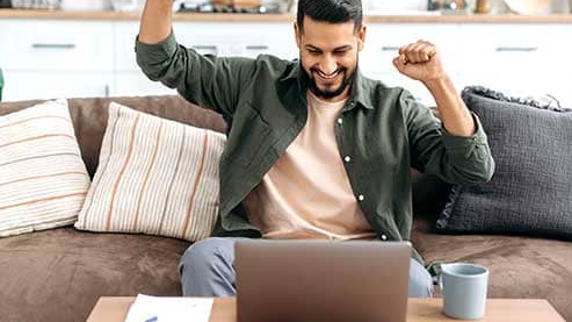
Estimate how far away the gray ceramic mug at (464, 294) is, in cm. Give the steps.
Edge pixels: (464, 262), (464, 319)
Real span ≈ 10.3 cm
Span in pixels = 319 − 262 = 57 px
Focal length ≈ 940 px
Depth = focal length × real span / span in pixels = 940 × 10.3 / 57 = 169.9 cm
